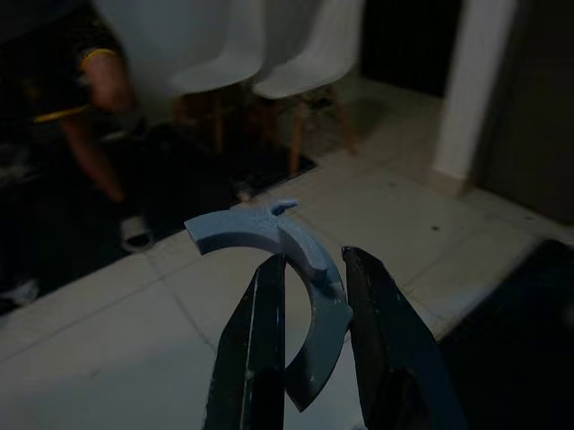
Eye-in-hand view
How far back from the lens is the spot at pixel 314,263? -> 9.3cm
What's the distance between the spot at pixel 18,291 and the spot at pixel 314,263? -> 135.8cm
Who's farther from the camera here, the spot at pixel 395,341 or the spot at pixel 18,291? -> The spot at pixel 18,291
What is the depth value of the spot at pixel 76,129? -> 113.1cm
I'd like the distance from the camera to the spot at pixel 89,96. -> 109.6cm
What depth would a depth sensor at the camera report for the spot at pixel 494,21? -> 106.4cm
need distance the spot at pixel 76,129 to the spot at pixel 89,96 -> 11.4cm
the depth at the spot at pixel 508,23? -> 104.1cm
